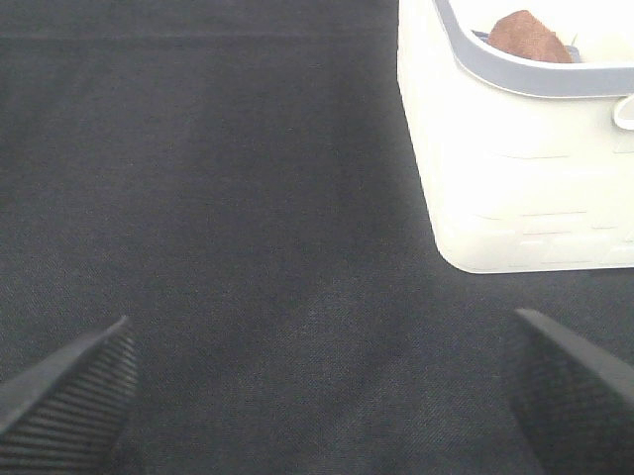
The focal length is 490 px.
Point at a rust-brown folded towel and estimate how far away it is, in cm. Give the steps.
Location: (531, 39)
Edges: (495, 24), (565, 48)
Span in the image = √((565 - 495)² + (48 - 24)²) = 74 px
Real span ≈ 6.9 cm
Distance = focal length · real span / span in the image = 490 · 6.9 / 74 = 45.7 cm
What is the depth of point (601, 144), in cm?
29.5
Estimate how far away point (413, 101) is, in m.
0.486
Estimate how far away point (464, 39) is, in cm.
27.5
